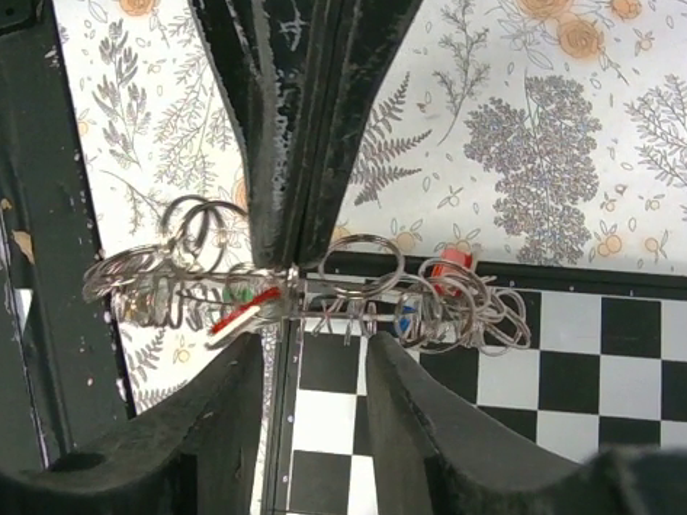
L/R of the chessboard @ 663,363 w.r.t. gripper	Right.
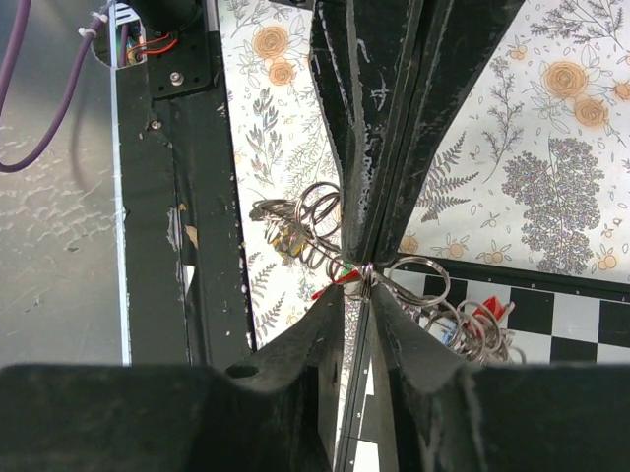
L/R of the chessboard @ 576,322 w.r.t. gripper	Right.
